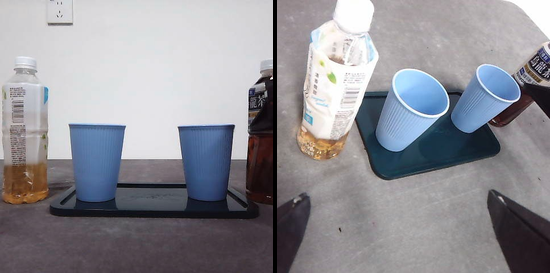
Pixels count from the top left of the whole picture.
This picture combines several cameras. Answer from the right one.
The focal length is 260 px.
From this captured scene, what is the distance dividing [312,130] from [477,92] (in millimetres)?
265

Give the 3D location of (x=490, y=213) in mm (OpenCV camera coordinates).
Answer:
(35, 35, 121)

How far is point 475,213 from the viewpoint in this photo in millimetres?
408

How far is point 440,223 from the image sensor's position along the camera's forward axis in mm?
371

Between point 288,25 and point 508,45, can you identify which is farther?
point 508,45

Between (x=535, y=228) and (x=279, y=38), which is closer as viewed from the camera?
(x=535, y=228)

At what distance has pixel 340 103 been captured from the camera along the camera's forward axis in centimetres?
25.8

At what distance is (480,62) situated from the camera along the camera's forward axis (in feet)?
2.229

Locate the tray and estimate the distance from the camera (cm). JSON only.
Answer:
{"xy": [401, 171], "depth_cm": 38.8}

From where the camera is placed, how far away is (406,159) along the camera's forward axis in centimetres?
40.5

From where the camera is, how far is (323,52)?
22.1 cm

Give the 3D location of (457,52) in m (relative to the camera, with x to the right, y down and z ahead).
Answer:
(0.109, -0.212, 0.660)

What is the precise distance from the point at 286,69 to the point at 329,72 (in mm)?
227

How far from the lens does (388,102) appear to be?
1.122ft

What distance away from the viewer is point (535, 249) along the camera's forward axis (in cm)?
8.7

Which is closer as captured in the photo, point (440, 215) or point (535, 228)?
point (535, 228)

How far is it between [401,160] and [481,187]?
0.147m

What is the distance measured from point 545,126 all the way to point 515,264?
600 mm
